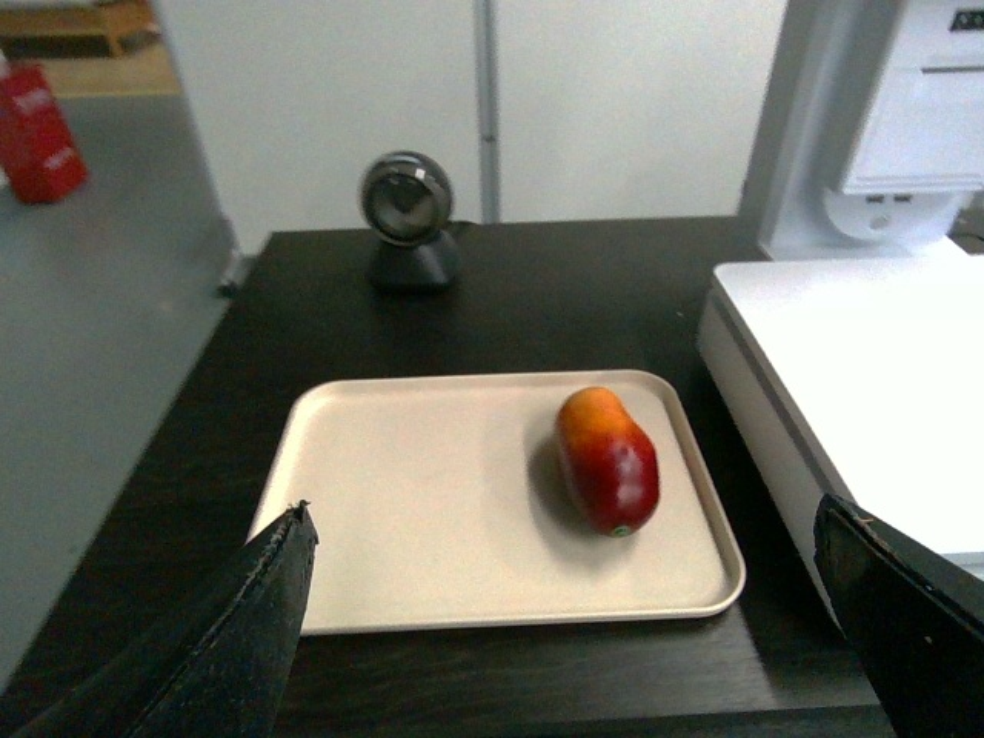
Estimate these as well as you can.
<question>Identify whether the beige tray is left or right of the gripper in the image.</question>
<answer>left</answer>
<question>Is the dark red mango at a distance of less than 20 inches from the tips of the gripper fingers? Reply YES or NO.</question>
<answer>YES</answer>
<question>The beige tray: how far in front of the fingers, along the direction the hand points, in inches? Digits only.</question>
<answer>9.5</answer>
